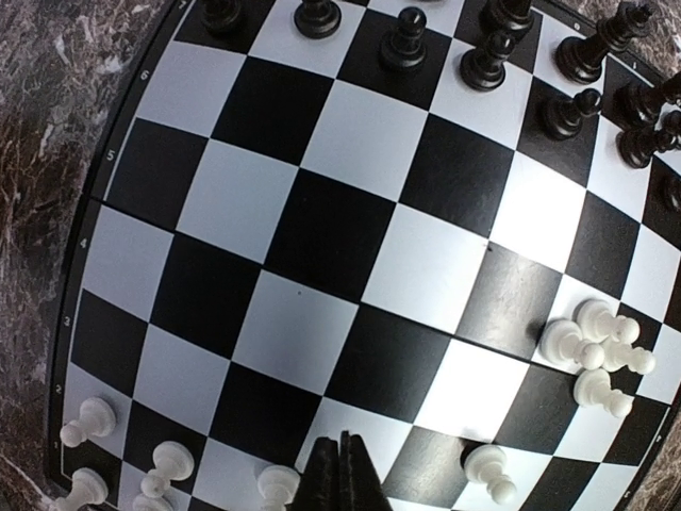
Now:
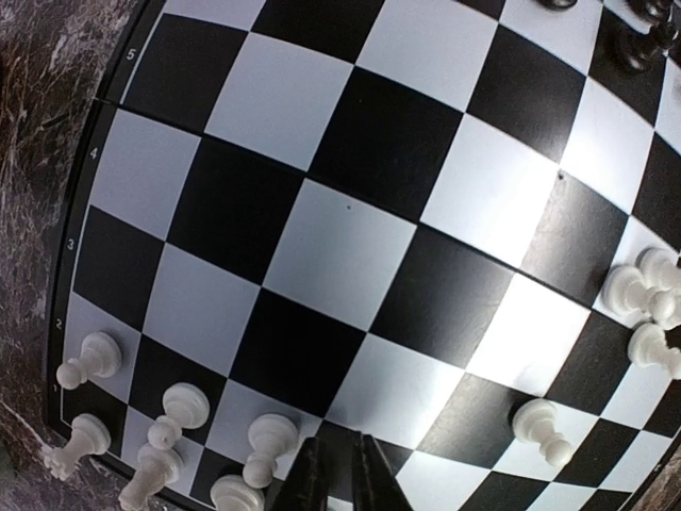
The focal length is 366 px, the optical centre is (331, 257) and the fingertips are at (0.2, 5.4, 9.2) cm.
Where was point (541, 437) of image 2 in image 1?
[488, 479]
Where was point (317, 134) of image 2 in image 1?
[270, 230]
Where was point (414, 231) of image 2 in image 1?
[356, 310]
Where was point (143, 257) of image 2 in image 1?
[130, 335]
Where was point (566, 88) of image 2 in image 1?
[494, 165]
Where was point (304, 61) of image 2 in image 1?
[257, 165]
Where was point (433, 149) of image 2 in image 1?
[370, 238]
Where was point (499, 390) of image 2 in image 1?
[448, 439]
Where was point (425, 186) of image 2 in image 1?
[363, 271]
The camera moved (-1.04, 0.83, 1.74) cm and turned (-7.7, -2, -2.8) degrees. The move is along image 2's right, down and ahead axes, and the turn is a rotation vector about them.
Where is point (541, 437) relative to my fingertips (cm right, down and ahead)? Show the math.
Same point in image 1: (488, 479)
Lens distortion: too large to triangulate
Depth ≈ 8.7 cm
Right of the camera ≈ 6.2 cm
Down from the camera ≈ 5.3 cm
Offset = (right, down, depth) - fingertips = (6.2, 5.3, 8.7) - (0.2, 5.4, 9.2) = (6.0, -0.1, -0.5) cm
Would closing now pinch that exact spot? no
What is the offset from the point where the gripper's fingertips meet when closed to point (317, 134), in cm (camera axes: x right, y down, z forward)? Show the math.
Same point in image 1: (270, 230)
Lens distortion: too large to triangulate
Depth ≈ 9.1 cm
Right of the camera ≈ -0.4 cm
Down from the camera ≈ -3.2 cm
Offset = (right, down, depth) - fingertips = (-0.4, -3.2, 9.1) - (0.2, 5.4, 9.2) = (-0.6, -8.6, -0.1) cm
Would closing now pinch that exact spot? no
